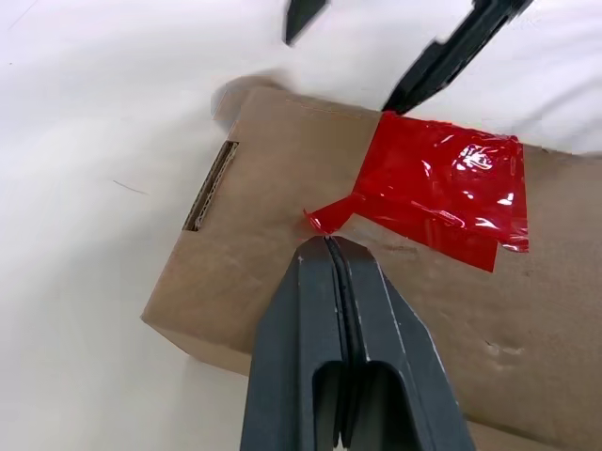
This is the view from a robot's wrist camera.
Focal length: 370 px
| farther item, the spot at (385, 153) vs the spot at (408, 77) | the spot at (408, 77) |
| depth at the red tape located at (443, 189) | 12 centimetres |
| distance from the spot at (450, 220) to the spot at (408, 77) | 9 centimetres |
